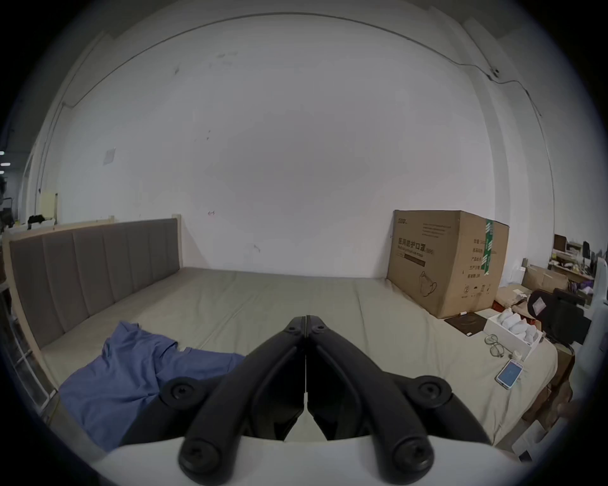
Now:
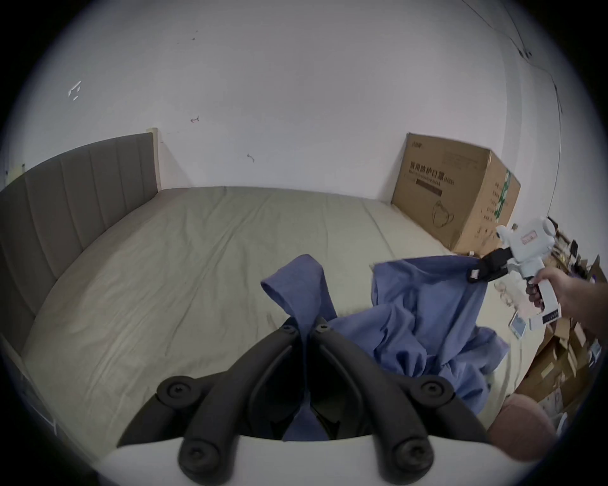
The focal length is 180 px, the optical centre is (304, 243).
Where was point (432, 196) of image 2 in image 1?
[418, 268]
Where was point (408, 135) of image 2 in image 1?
[395, 212]
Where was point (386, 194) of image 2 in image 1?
[380, 271]
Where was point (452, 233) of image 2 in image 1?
[437, 300]
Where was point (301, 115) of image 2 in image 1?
[296, 211]
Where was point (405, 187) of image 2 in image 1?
[396, 263]
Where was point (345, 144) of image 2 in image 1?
[337, 232]
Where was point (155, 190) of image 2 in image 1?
[178, 266]
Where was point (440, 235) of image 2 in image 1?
[427, 304]
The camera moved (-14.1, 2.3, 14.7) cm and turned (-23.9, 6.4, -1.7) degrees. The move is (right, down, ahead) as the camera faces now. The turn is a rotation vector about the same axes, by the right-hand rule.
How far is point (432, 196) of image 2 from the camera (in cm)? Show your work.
In image 1: (418, 268)
Lens distortion: too large to triangulate
Depth ≈ 76.6 cm
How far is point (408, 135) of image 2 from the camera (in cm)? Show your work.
In image 1: (395, 212)
Lens distortion: too large to triangulate
Depth ≈ 89.3 cm
